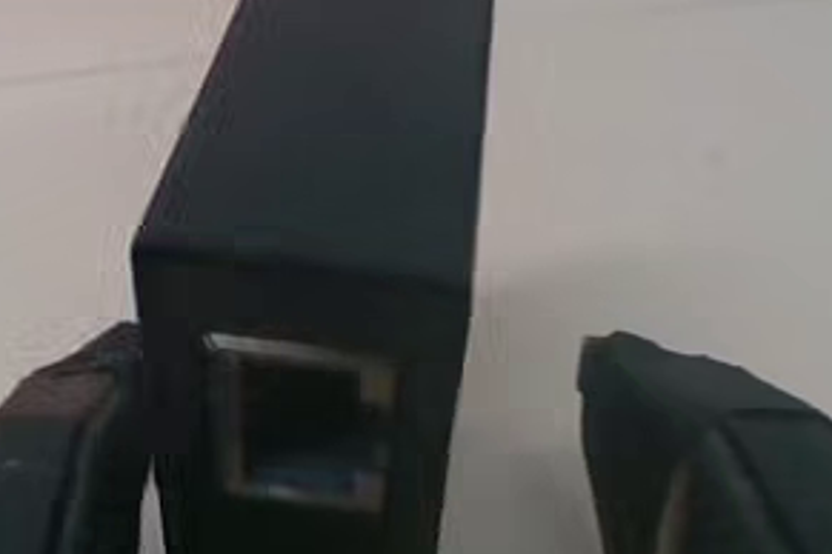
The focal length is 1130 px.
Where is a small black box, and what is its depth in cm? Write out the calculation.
Position in the image: (324, 315)
Edges: (142, 324), (464, 356)
Span in the image = √((464 - 142)² + (356 - 324)²) = 324 px
Real span ≈ 2.2 cm
Depth = focal length · real span / span in the image = 1130 · 2.2 / 324 = 7.7 cm
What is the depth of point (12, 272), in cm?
14.7
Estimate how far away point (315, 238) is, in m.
0.07
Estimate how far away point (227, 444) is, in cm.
8.2
